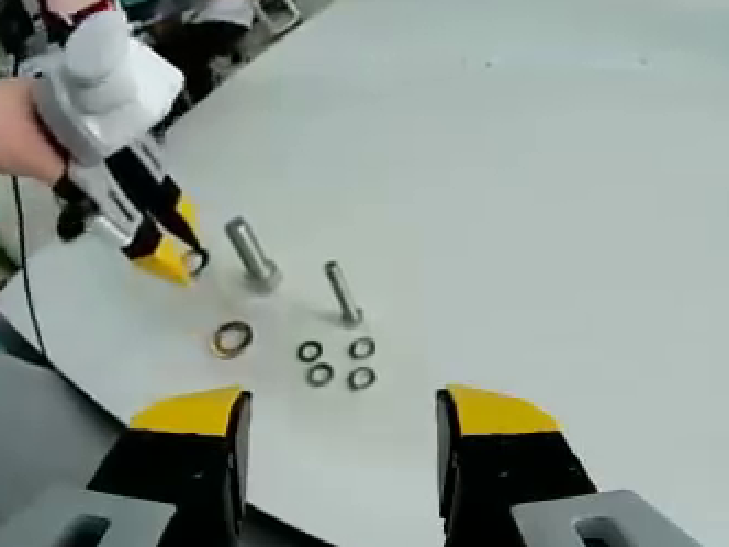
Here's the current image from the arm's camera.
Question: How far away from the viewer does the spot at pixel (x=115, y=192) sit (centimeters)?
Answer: Roughly 27.6 cm from the viewpoint.

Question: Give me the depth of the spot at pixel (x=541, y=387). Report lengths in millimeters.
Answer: 274 mm from the camera.

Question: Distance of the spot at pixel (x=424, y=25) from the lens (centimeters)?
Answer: Roughly 76.0 cm.

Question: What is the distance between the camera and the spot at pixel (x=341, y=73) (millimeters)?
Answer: The depth is 683 mm.

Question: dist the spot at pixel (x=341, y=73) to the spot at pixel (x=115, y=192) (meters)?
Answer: My estimate is 0.503 m.

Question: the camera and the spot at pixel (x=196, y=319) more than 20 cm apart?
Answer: Yep.

